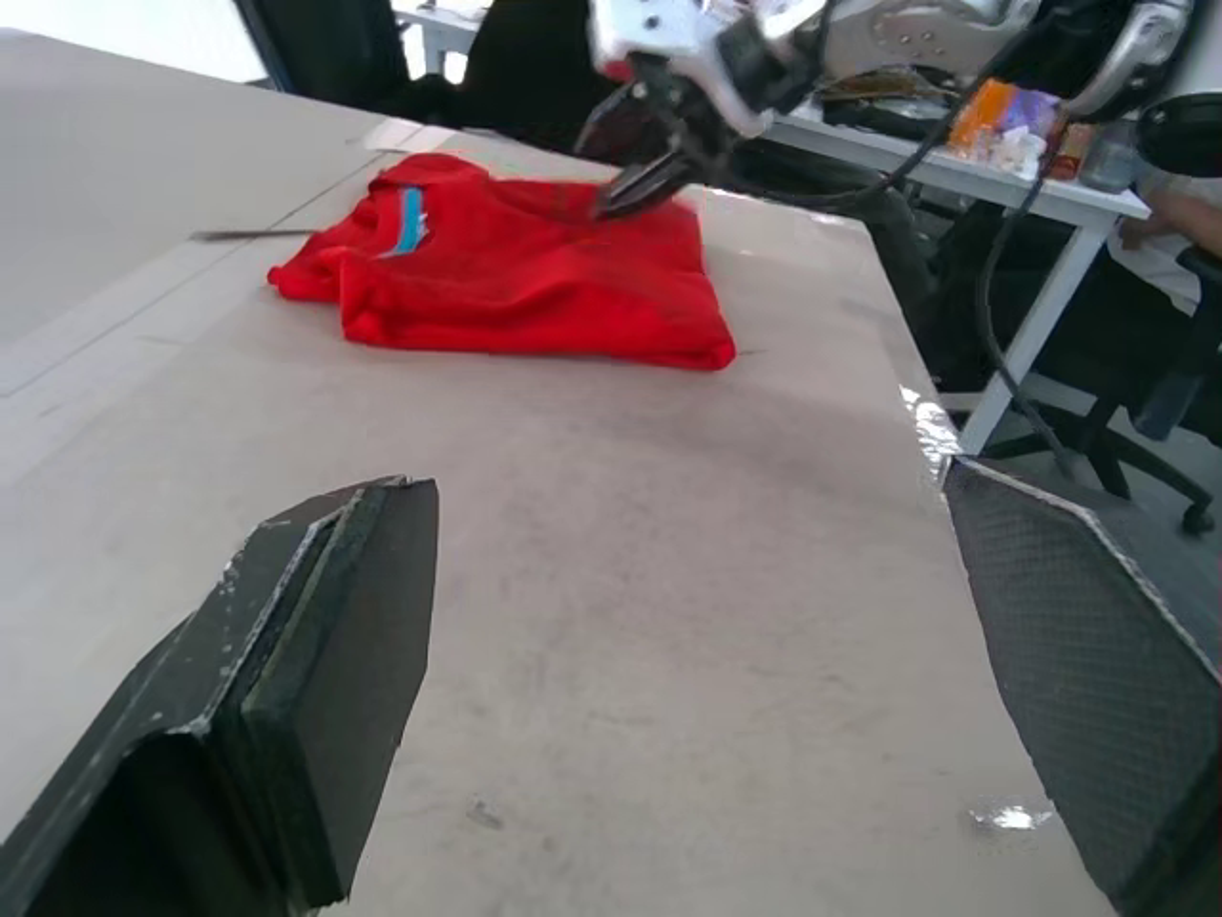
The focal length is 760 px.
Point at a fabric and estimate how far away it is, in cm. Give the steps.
Location: (451, 258)
Edge pixels: (307, 243), (703, 271)
Apparent span = sqrt((703 - 307)**2 + (271 - 243)**2) = 397 px
Physical span ~ 21.5 cm
Distance = focal length * physical span / apparent span = 760 * 21.5 / 397 = 41.2 cm
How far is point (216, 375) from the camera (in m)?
0.302
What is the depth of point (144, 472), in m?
0.247
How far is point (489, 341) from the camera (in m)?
0.354
